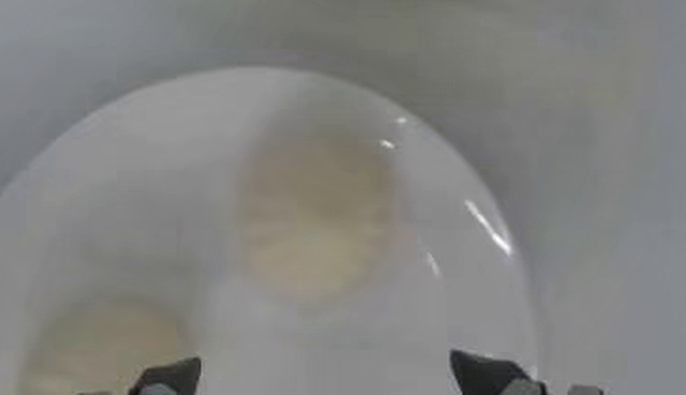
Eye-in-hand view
From where the picture was taken, the plate at (74, 224) is about 11 in away.
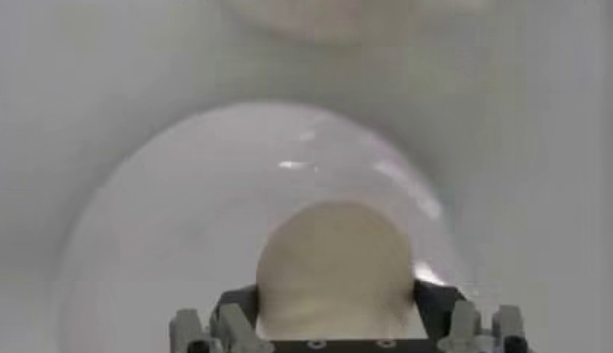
From where the picture was taken, the plate at (141, 287) is about 14 in away.
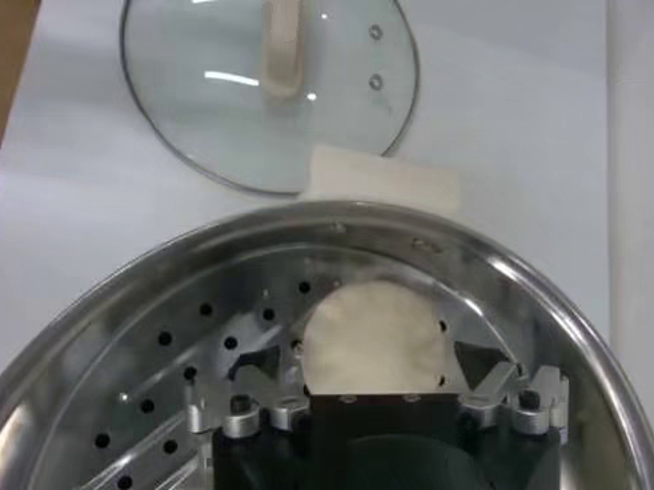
From where the picture was taken, the surface at (325, 49) is about 18 in away.
